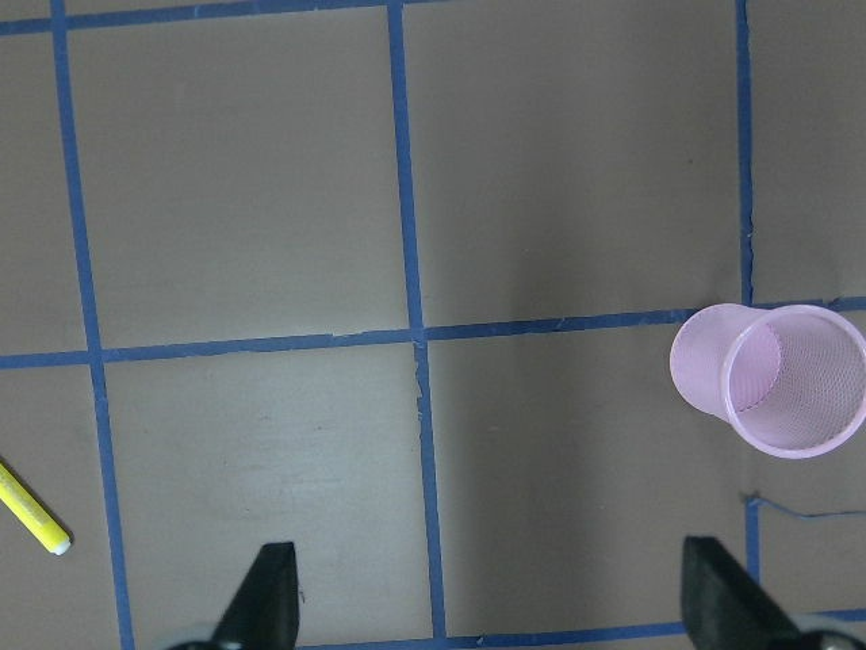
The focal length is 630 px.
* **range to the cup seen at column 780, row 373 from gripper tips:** 383 millimeters
